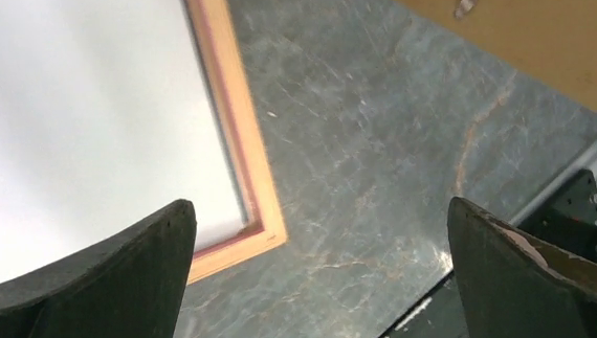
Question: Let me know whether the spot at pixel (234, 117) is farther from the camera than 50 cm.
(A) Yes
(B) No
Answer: (B) No

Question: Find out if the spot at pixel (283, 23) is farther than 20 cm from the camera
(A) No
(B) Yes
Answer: (B) Yes

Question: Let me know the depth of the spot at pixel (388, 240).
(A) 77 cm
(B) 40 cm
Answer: (B) 40 cm

